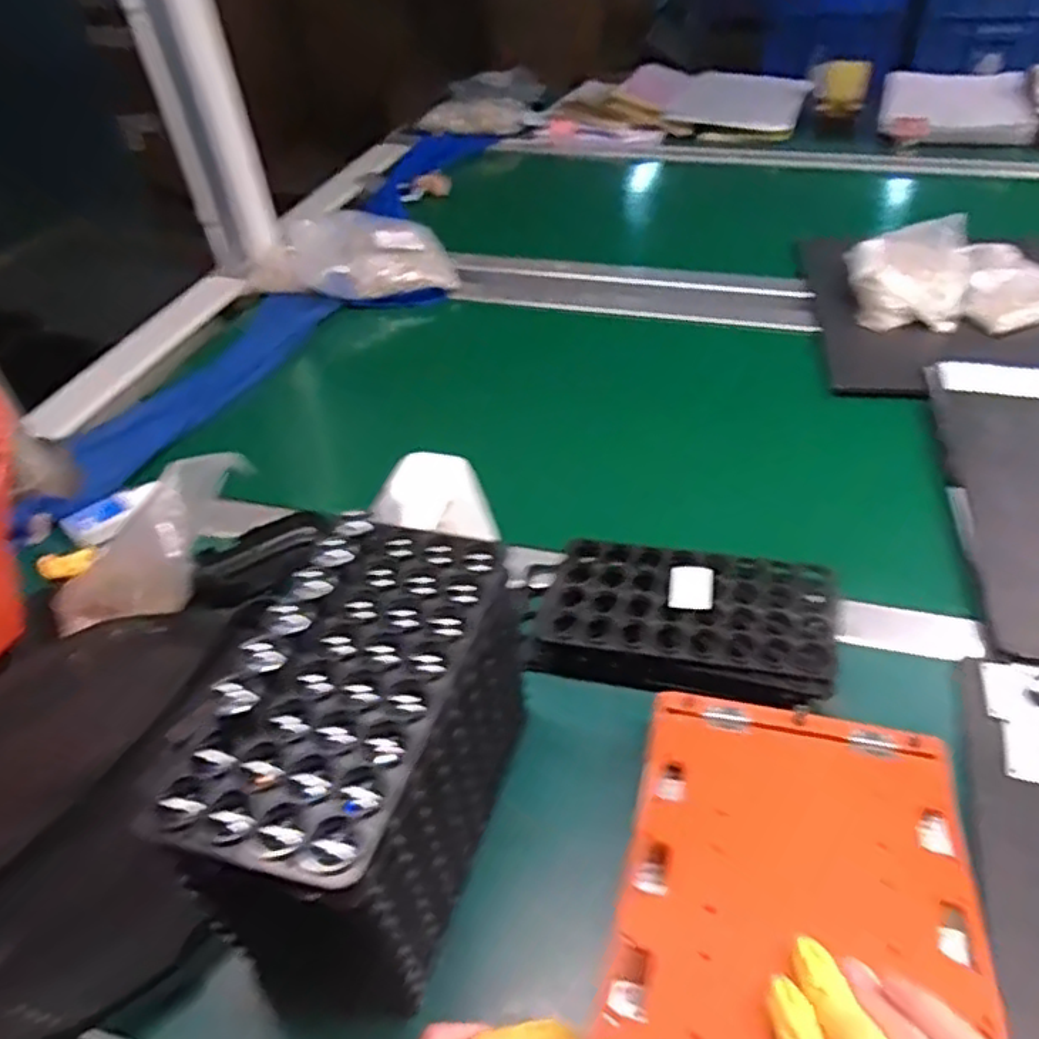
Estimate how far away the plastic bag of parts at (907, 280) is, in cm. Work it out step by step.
Endpoints: (846, 271), (971, 271)
True size: about 14.0 cm
Size in the image = 971 - 846 = 125 px
Focal length: about 800 px
Distance = focal length * true size / size in the image = 800 * 14.0 / 125 = 89.6 cm
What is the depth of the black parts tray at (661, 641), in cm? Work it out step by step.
Endpoints: (540, 603), (837, 641)
True size: about 21.2 cm
Size in the image = sqrt((837 - 540)^2 + (641 - 603)^2) = 299 px
Distance = focal length * true size / size in the image = 800 * 21.2 / 299 = 56.7 cm
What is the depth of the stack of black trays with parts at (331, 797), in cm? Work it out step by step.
Endpoints: (338, 517), (338, 1011)
True size: about 26.4 cm
Size in the image = 1011 - 517 = 494 px
Distance = focal length * true size / size in the image = 800 * 26.4 / 494 = 42.8 cm
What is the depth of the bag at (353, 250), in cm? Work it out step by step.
Endpoints: (249, 273), (458, 275)
True size: about 26.5 cm
Size in the image = sqrt((458 - 249)^2 + (275 - 273)^2) = 209 px
Distance = focal length * true size / size in the image = 800 * 26.5 / 209 = 101.4 cm
